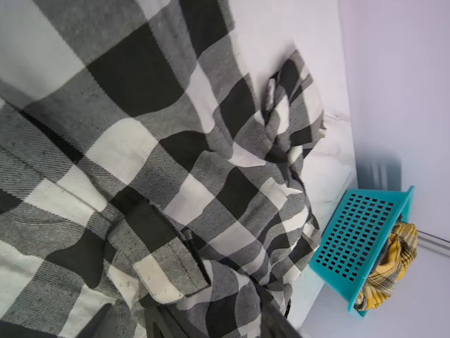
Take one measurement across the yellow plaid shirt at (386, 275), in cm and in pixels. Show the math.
True size ≈ 23.2 cm
Opposite edges: (369, 309), (414, 224)
Size in pixels = √((414 − 369)² + (309 − 224)²) = 96 px
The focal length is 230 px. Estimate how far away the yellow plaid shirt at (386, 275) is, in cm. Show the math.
Depth = focal length × true size ÷ size in pixels = 230 × 23.2 ÷ 96 = 55.6 cm
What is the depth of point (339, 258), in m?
0.464
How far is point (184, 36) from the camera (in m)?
0.147
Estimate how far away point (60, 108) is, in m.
0.122
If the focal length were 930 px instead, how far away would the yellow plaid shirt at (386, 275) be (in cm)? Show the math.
Depth = focal length × true size ÷ size in pixels = 930 × 23.2 ÷ 96 = 224.8 cm
